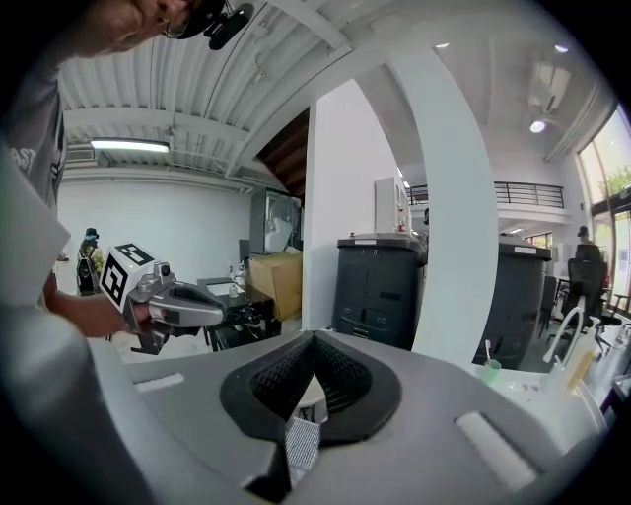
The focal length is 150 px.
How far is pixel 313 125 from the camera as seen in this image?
1.081 meters

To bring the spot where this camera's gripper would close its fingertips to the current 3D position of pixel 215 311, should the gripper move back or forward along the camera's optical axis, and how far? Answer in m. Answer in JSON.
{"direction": "forward", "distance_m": 0.073}

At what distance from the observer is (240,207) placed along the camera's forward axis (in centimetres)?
313.8

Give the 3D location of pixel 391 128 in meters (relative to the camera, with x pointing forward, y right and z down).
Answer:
(2.576, 1.727, -2.886)

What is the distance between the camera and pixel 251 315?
1007mm

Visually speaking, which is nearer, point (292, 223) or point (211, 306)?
point (211, 306)

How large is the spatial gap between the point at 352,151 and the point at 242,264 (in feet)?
5.703

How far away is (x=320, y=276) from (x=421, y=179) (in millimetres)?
6165

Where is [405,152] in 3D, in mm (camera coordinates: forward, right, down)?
(3362, 2542, -2919)

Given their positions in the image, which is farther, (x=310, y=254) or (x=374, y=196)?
(x=374, y=196)

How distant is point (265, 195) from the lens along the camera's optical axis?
5.729 feet

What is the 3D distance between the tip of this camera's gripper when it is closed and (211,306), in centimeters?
16.5

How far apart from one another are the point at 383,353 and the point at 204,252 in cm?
347.8

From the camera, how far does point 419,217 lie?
515.1 cm

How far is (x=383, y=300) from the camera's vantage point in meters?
0.814

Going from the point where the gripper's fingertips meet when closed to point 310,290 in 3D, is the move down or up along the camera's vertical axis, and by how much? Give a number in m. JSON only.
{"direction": "down", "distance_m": 0.220}

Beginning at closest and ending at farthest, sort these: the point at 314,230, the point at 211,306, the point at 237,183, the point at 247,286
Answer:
the point at 211,306
the point at 314,230
the point at 247,286
the point at 237,183

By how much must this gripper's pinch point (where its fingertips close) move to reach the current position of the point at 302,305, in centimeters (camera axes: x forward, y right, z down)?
(108.6, -10.8, 36.2)

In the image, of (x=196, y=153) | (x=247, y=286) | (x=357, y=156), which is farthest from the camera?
(x=196, y=153)

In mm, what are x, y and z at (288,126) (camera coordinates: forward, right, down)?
(1640, -377, -1746)

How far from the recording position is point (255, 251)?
1.923m

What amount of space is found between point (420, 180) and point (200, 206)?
716.2 centimetres

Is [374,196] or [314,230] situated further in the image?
[374,196]

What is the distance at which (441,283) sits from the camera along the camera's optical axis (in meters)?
0.373

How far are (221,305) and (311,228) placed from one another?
3.161 feet

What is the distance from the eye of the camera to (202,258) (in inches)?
103.24

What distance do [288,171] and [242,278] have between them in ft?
6.256
